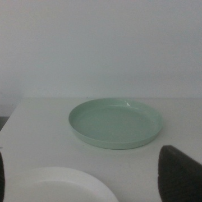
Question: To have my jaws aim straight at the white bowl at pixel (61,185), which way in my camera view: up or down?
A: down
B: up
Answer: A

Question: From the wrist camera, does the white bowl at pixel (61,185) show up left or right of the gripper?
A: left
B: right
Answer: A

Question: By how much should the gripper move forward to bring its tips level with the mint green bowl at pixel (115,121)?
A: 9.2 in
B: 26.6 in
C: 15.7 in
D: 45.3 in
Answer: C

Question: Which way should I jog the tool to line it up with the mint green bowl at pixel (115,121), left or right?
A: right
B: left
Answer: A

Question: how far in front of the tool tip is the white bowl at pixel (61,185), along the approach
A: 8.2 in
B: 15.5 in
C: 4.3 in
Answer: A

